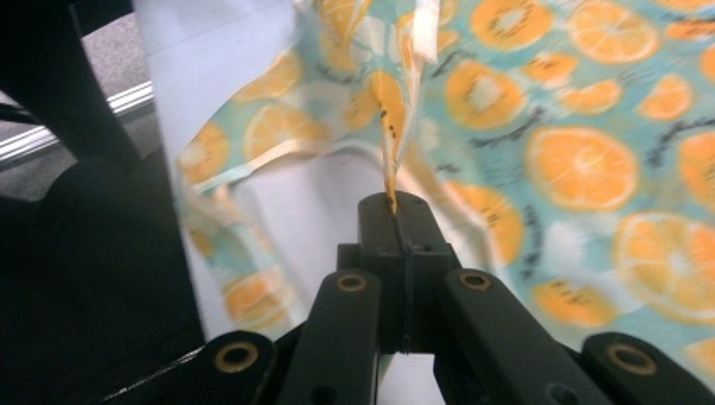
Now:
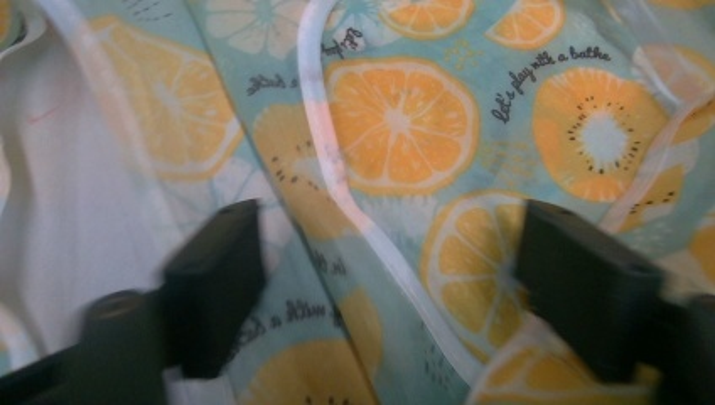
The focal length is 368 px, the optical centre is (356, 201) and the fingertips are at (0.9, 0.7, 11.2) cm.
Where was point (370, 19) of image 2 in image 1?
[549, 101]
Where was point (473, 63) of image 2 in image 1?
[628, 129]
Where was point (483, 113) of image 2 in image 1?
[641, 162]
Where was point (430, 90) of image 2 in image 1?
[600, 147]
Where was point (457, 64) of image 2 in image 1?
[617, 130]
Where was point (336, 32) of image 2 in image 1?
[528, 110]
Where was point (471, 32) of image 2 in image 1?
[623, 109]
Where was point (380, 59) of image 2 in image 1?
[563, 126]
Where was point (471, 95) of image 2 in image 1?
[630, 150]
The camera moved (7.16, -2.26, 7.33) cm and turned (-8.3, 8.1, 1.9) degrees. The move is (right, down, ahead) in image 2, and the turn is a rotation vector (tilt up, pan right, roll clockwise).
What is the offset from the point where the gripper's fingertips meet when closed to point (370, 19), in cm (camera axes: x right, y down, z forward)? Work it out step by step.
Match in image 1: (549, 101)
Lens distortion: small
Corrected for the turn = (549, 101) rotated by (8.3, -8.1, -1.9) degrees = (491, 44)
Disparity in x = 491 - 370 = 121 px
Pixels from centre = 491 - 356 = 135 px
Depth = (focal length * move right - pixels from centre * move ahead) / disparity = (368 * 7.16 - 135 * 7.33) / 121 = (2634.88 - 989.55) / 121 = 1645.33 / 121 = 13.6 cm
Right of the camera = (x - centre x) * depth / focal length = (370 - 356) * 13.6 / 368 = 0.5 cm
Down from the camera = (y - centre y) * depth / focal length = (19 - 201) * 13.6 / 368 = -6.7 cm
Offset = (right, down, depth) - fingertips = (0.5, -6.7, 13.6) - (0.9, 0.7, 11.2) = (-0.4, -7.4, 2.4) cm
Between the fingers? no
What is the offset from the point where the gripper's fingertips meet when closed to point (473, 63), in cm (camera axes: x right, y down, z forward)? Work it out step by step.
Match in image 1: (628, 129)
Lens distortion: small
Corrected for the turn = (628, 129) rotated by (8.3, -8.1, -1.9) degrees = (560, 73)
Disparity in x = 560 - 473 = 87 px
Pixels from centre = 560 - 356 = 204 px
Depth = (focal length * move right - pixels from centre * move ahead) / disparity = (368 * 7.16 - 204 * 7.33) / 87 = (2634.88 - 1495.32) / 87 = 1139.56 / 87 = 13.1 cm
Right of the camera = (x - centre x) * depth / focal length = (473 - 356) * 13.1 / 368 = 4.2 cm
Down from the camera = (y - centre y) * depth / focal length = (63 - 201) * 13.1 / 368 = -4.9 cm
Offset = (right, down, depth) - fingertips = (4.2, -4.9, 13.1) - (0.9, 0.7, 11.2) = (3.3, -5.6, 1.9) cm
Between the fingers? no
